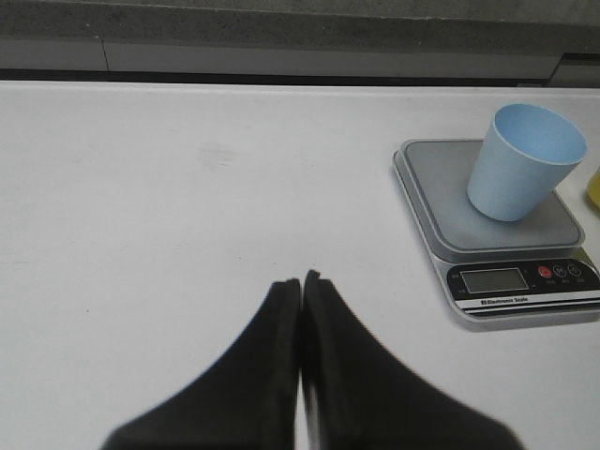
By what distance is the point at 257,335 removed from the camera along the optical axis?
9.1cm

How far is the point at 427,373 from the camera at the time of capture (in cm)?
34.9

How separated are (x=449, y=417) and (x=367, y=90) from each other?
1.881ft

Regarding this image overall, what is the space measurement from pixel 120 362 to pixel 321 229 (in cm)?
20.2

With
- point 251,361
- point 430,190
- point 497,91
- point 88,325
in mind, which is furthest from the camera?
point 497,91

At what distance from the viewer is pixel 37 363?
0.32 metres

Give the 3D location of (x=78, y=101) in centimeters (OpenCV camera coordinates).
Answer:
(-25.0, -11.5, 52.1)

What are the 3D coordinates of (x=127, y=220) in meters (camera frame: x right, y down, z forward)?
(-0.156, 0.015, 0.416)

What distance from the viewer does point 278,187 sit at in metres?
0.47

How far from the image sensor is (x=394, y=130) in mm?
550

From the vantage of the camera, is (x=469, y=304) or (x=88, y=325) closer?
(x=88, y=325)

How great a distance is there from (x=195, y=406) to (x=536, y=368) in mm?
370

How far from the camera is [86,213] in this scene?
1.368 ft

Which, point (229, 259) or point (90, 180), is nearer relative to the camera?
point (229, 259)

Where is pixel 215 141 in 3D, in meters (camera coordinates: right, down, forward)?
(-0.094, -0.069, 0.503)

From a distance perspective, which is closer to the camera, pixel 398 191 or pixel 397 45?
pixel 398 191

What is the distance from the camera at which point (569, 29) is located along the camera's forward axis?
58.1 cm

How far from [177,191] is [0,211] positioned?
0.495ft

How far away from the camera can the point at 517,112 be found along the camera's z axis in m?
0.39

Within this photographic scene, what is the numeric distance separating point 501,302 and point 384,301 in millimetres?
93

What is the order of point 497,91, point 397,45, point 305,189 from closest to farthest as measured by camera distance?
point 305,189 → point 397,45 → point 497,91

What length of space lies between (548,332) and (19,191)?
0.48 metres

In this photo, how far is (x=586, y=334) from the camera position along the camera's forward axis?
1.270 ft
